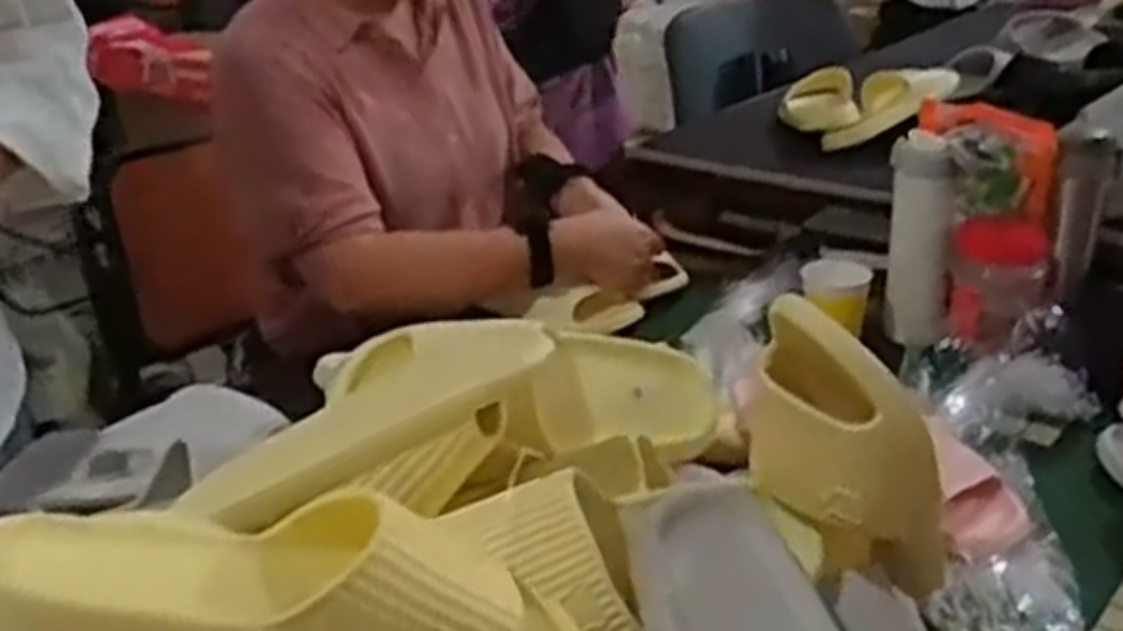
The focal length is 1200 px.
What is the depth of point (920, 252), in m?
1.244
